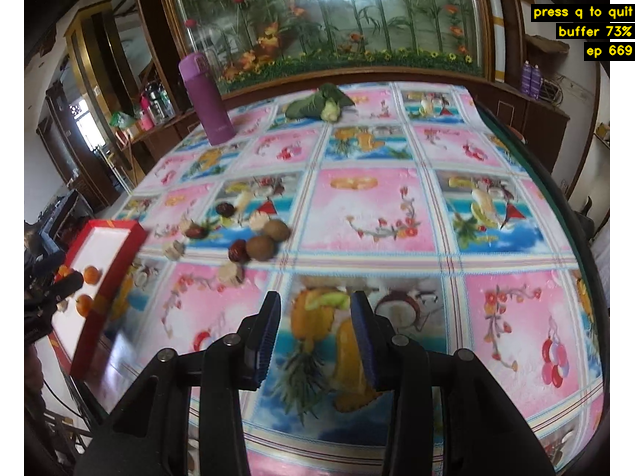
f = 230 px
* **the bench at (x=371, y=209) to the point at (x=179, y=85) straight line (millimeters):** 1765
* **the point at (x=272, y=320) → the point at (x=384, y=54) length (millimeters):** 1359
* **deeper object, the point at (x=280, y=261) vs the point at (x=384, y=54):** point at (x=384, y=54)
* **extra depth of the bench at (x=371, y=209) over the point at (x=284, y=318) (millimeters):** 56
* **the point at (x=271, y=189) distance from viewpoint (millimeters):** 277
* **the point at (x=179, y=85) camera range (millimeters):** 1123
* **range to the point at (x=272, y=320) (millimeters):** 98
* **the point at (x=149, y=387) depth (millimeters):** 47
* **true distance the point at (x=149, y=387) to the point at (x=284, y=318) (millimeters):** 124
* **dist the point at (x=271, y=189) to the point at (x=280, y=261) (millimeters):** 115
